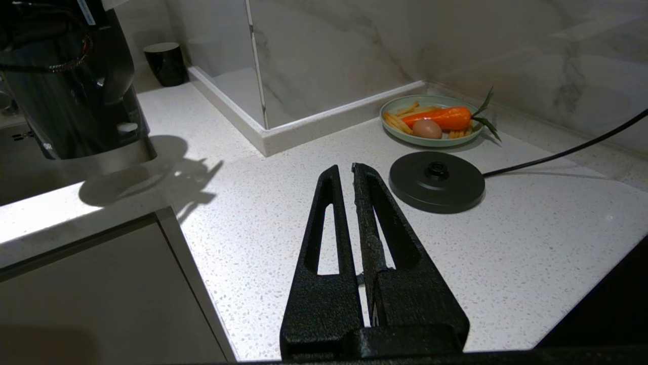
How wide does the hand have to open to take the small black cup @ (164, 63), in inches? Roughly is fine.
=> 3 inches
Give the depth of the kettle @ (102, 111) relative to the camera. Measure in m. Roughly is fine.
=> 0.45 metres
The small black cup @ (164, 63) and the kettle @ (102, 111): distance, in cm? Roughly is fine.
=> 48 centimetres
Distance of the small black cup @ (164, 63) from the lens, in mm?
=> 857 millimetres
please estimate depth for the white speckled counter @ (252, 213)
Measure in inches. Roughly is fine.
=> 19 inches
